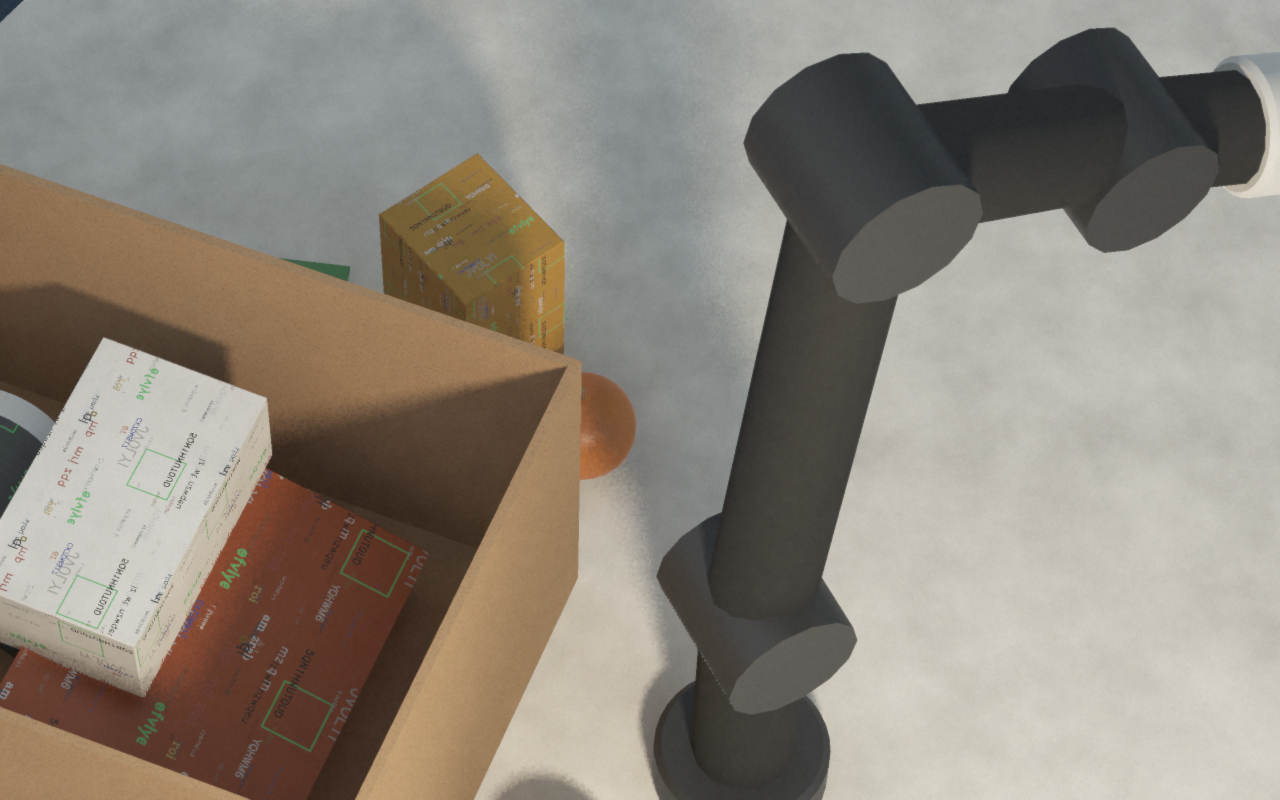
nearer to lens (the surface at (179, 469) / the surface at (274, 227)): the surface at (179, 469)
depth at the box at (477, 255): 197 centimeters
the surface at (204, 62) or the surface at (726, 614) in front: the surface at (726, 614)
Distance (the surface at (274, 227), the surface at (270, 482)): 25 centimeters
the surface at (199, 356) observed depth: 196 centimeters
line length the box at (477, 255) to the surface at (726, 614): 31 centimeters
